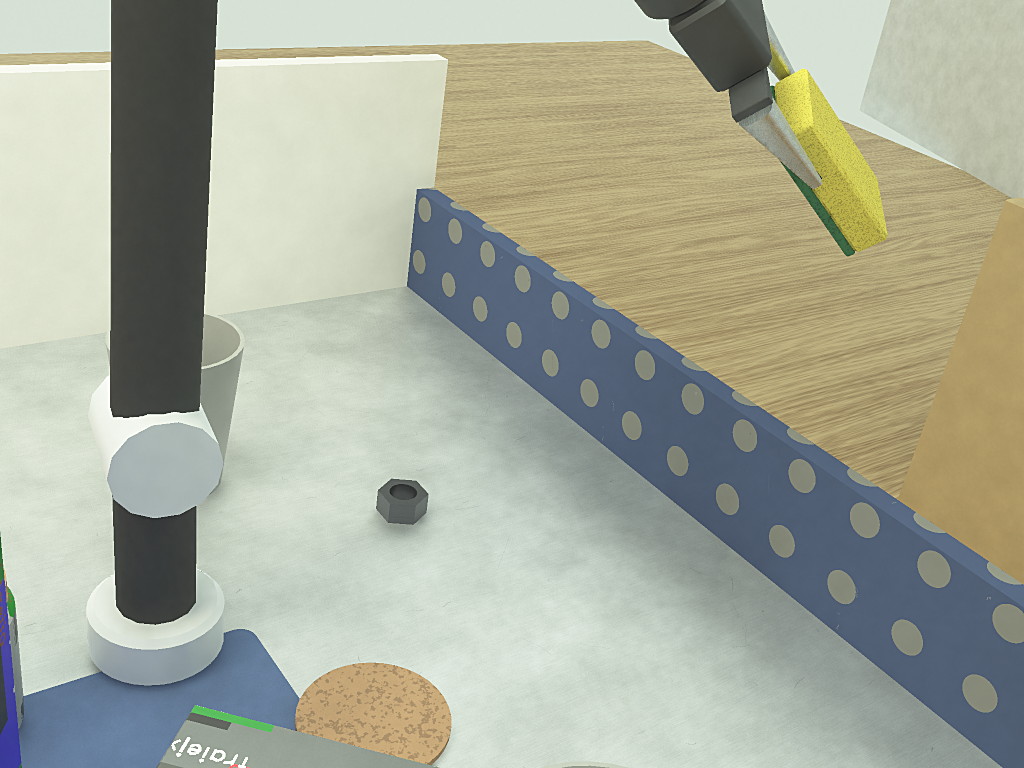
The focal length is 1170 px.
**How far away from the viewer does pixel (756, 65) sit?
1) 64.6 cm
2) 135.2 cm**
1)

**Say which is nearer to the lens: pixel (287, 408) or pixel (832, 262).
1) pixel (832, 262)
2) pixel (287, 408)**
2)

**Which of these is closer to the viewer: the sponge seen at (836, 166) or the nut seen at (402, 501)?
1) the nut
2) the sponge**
2)

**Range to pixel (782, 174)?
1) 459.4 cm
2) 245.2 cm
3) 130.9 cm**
1)

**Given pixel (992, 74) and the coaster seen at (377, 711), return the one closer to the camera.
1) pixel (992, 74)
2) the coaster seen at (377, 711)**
2)

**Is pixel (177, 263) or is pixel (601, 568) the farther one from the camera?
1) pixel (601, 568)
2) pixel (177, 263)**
1)

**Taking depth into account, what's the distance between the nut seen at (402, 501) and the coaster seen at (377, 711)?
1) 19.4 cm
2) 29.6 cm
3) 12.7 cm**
1)

